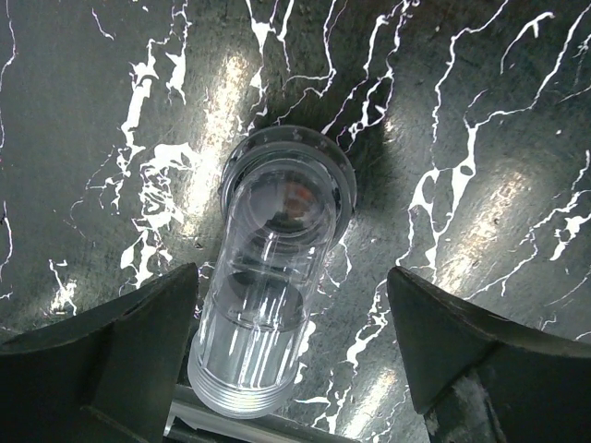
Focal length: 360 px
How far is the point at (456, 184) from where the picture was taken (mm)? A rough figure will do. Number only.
179

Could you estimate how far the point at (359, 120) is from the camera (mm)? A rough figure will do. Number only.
169

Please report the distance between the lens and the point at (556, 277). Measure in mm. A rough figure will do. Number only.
197

